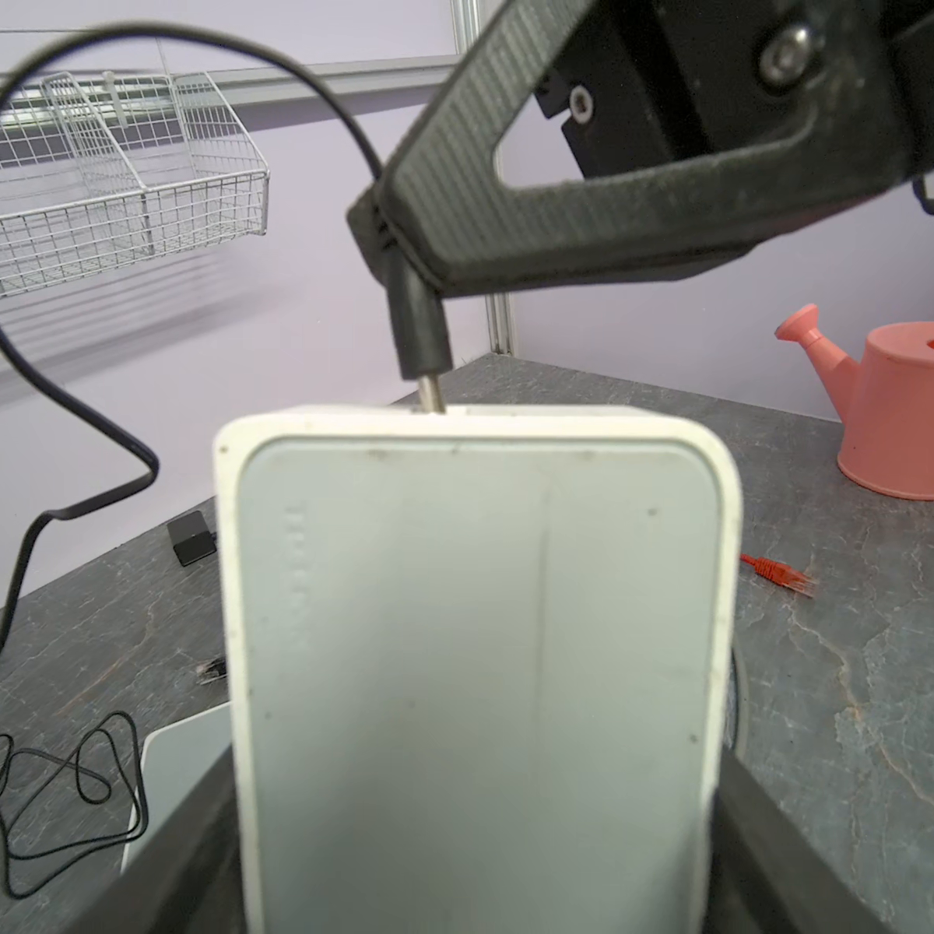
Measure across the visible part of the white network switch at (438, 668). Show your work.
True size ≈ 6.5 cm
Edges: (231, 668), (730, 668)
Apparent size = 730 - 231 = 499 px
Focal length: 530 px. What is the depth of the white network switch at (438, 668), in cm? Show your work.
Depth = focal length * true size / apparent size = 530 * 6.5 / 499 = 6.9 cm
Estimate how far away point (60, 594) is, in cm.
52.0
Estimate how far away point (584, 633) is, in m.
0.067
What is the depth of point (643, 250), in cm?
8.0
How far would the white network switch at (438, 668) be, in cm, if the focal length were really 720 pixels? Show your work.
Depth = focal length * true size / apparent size = 720 * 6.5 / 499 = 9.4 cm
